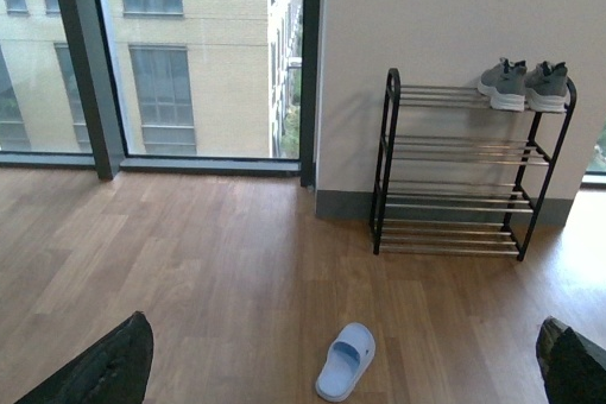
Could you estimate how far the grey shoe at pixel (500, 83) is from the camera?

About 123.1 centimetres.

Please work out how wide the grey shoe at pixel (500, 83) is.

About 12.5 centimetres.

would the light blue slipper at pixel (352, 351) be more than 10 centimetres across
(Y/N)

N.

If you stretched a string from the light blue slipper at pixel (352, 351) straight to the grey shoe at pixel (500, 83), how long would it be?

About 79.4 centimetres.

